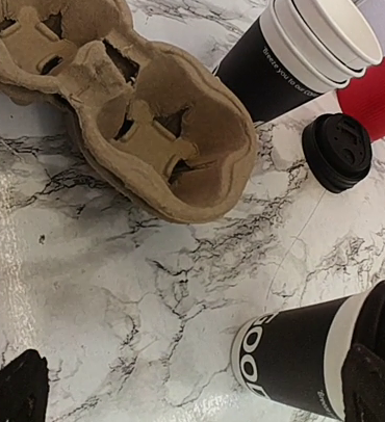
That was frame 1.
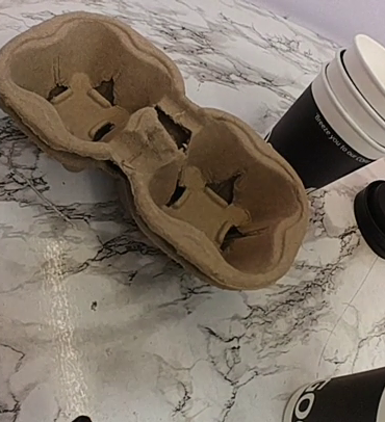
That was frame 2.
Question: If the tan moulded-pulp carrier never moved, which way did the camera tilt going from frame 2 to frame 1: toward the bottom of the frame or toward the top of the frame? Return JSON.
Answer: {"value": "toward the bottom of the frame"}

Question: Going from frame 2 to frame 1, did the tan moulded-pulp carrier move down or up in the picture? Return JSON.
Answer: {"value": "up"}

